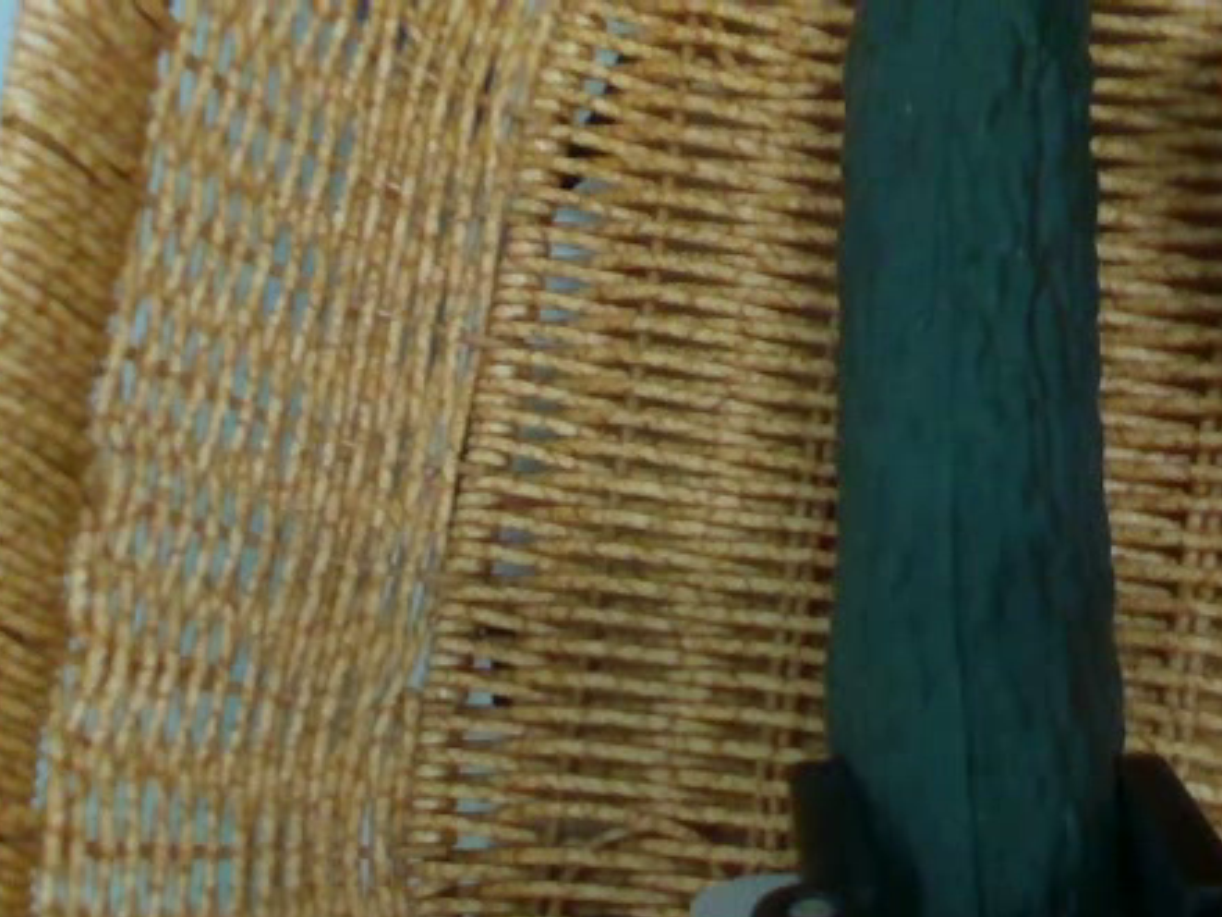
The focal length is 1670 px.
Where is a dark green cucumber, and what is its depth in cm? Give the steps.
Location: (973, 666)
Opposite edges: (840, 559), (1106, 549)
Size in pixels = sqrt((1106 - 840)**2 + (559 - 549)**2) = 266 px
True size ~ 3.0 cm
Depth = focal length * true size / size in pixels = 1670 * 3.0 / 266 = 18.8 cm
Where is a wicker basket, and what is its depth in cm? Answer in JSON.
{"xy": [289, 693], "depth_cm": 26.8}
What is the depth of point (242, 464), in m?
0.266
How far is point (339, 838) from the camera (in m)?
0.271
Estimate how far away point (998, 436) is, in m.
0.189
